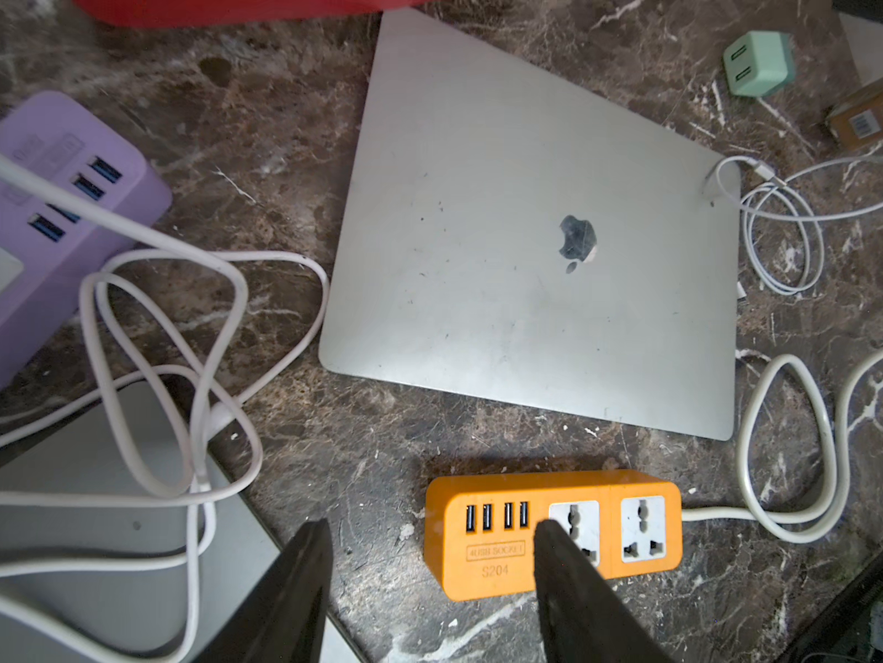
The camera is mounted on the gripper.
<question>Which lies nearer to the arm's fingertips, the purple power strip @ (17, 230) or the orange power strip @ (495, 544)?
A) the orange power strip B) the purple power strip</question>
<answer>A</answer>
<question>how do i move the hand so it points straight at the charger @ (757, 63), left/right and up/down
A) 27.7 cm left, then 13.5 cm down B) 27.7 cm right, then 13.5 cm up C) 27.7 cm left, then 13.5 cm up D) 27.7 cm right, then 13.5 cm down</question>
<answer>B</answer>
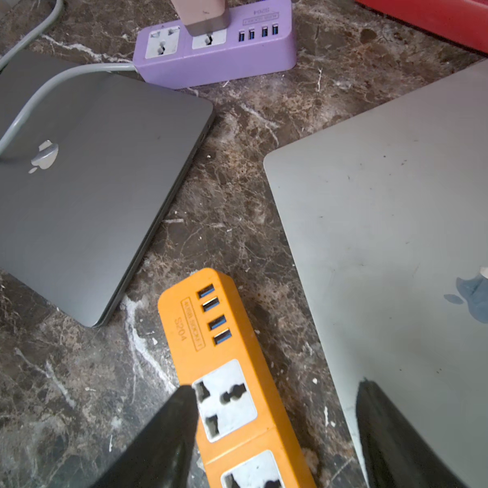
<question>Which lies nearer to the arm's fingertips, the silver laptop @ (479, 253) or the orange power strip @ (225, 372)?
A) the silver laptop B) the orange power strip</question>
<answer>B</answer>
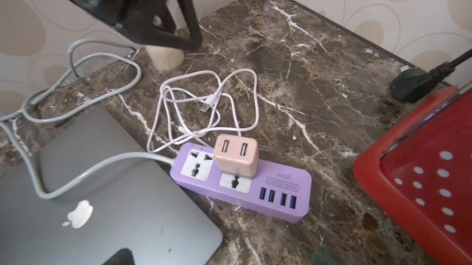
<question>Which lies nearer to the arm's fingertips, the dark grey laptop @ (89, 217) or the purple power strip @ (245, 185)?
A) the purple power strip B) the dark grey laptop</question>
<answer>A</answer>
